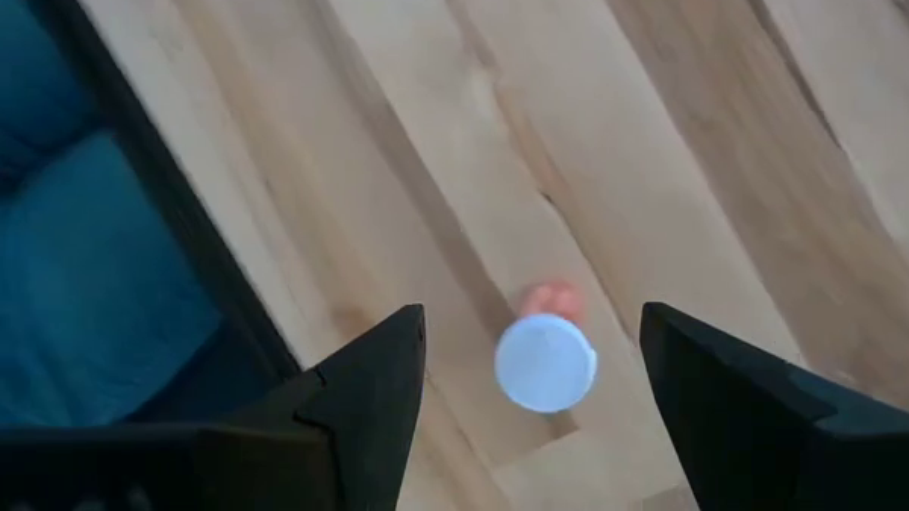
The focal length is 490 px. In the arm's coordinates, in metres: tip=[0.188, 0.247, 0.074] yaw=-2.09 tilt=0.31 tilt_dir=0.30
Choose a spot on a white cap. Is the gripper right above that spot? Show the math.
White cap: at (543, 354)
Where the gripper would land: (571, 258)
Gap right in the image ≈ -0.003 m
Gap up in the image ≈ -0.017 m
Image right, in the arm's axes = (cos(yaw), sin(yaw)) = (cos(-2.09), sin(-2.09)) = (-0.496, -0.868)
Image up, in the arm's axes = (-sin(yaw), cos(yaw)) = (0.868, -0.496)
Move = gap right × image right + gap up × image up = -0.003 × (-0.496, -0.868) + (-0.017) × (0.868, -0.496) = (-0.013, 0.011) m
Target = tip + move = (0.188, 0.247) + (-0.013, 0.011) = (0.175, 0.258) m
Length of the move = √((-0.013)² + 0.011²) = 0.017 m
Lined up (within 0.02 m)? 0.017 < 0.02, so yes
